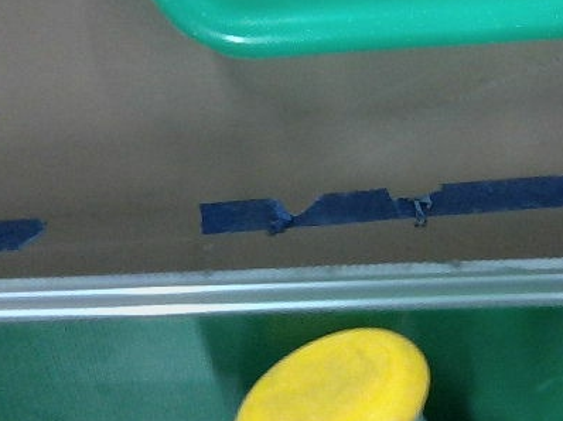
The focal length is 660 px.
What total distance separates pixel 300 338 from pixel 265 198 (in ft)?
0.23

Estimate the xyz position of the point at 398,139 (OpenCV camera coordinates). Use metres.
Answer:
(0.035, -0.021, 0.196)

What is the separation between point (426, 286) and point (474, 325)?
0.01 metres

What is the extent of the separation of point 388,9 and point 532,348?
89 mm

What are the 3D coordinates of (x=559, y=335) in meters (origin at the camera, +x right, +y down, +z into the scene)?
(0.059, 0.026, 0.133)

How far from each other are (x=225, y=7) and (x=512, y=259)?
0.11 meters

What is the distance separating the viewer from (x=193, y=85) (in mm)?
201

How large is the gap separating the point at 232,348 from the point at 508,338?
0.197 feet

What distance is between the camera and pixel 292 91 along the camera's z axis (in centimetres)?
19.7

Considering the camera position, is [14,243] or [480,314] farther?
[14,243]

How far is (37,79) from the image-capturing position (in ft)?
0.68

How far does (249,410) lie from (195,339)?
0.02 metres

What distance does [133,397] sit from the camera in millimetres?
151

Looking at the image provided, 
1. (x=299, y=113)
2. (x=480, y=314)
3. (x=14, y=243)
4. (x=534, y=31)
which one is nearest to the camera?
(x=480, y=314)

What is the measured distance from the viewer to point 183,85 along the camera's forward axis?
202 mm

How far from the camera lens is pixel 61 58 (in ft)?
0.67

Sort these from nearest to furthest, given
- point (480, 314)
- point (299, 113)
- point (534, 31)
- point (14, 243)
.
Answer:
point (480, 314) < point (534, 31) < point (299, 113) < point (14, 243)

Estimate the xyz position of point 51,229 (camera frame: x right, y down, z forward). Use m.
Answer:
(-0.073, 0.006, 0.218)

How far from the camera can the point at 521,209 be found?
195 millimetres

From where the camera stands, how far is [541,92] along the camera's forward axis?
18.7 cm

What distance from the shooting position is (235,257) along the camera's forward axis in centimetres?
21.1

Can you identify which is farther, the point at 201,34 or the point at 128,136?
the point at 128,136

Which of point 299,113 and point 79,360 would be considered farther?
point 299,113
